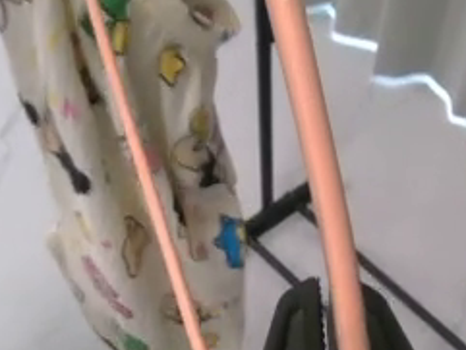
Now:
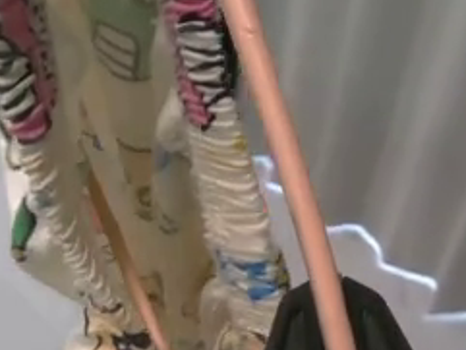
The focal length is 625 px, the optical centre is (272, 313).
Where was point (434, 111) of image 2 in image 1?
out of view
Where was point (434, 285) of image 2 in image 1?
out of view
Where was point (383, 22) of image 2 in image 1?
out of view
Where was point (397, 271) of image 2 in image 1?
out of view
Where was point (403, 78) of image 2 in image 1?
out of view
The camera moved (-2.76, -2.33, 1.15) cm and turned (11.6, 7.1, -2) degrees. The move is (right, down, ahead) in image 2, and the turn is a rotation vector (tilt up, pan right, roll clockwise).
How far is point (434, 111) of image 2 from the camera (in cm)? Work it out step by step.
Match in image 1: out of view, so can't triangulate
Estimated depth ~ 133.2 cm
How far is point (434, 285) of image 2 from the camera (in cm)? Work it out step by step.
Match in image 1: out of view, so can't triangulate
Estimated depth ~ 155.5 cm
